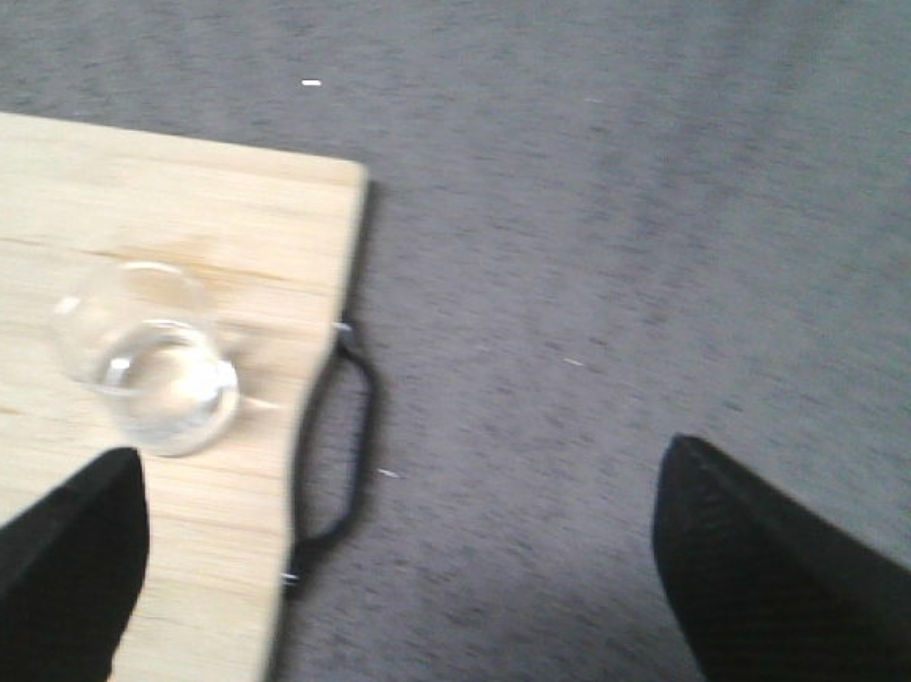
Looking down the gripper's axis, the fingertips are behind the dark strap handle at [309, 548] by 5 inches.
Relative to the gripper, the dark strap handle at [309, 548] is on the left.
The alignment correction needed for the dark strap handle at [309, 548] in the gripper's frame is 1 inch to the left and 4 inches down.
